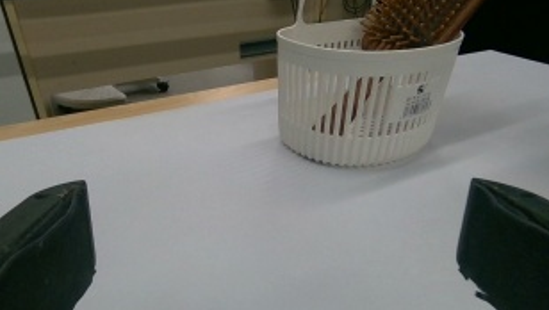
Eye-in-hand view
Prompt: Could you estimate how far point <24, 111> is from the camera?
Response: 122.9 cm

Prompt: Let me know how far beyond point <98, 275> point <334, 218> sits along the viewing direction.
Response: 5.9 cm

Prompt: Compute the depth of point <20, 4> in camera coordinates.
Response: 111.7 cm

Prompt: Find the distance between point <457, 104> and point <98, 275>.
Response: 42.5 cm

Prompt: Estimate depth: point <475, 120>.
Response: 43.4 cm

